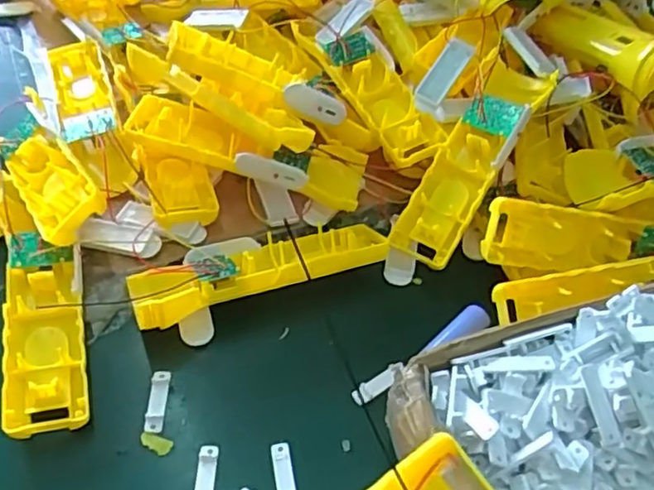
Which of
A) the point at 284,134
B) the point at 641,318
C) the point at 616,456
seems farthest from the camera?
the point at 284,134

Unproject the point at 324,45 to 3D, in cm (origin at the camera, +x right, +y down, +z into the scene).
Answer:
(-0.2, -15.6, 50.4)

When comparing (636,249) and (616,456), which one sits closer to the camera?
(616,456)

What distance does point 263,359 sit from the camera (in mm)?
395

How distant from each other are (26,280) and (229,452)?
0.163 metres

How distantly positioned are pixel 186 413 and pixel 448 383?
151 mm

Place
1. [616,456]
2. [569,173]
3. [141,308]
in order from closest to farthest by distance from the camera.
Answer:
[616,456] → [141,308] → [569,173]

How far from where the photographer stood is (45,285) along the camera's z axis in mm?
387

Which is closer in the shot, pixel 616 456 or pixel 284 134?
pixel 616 456

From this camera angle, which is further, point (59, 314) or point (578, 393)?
point (59, 314)

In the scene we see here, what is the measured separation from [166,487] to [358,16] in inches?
14.53

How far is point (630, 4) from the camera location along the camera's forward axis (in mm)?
581

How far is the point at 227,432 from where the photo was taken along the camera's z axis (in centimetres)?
36.0

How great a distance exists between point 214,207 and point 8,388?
16.4 cm

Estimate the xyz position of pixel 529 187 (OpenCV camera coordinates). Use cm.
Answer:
(14.4, -4.1, 46.0)

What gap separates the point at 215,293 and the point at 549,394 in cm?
19.6

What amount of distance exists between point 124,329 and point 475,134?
26.4 centimetres

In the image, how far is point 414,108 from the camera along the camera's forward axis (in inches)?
18.30

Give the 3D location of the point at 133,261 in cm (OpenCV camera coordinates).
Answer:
(-12.7, 1.1, 42.3)

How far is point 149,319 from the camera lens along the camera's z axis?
383mm

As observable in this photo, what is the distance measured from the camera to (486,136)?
1.455ft

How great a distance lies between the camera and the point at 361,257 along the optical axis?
422 mm

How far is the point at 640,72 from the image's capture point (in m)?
0.436
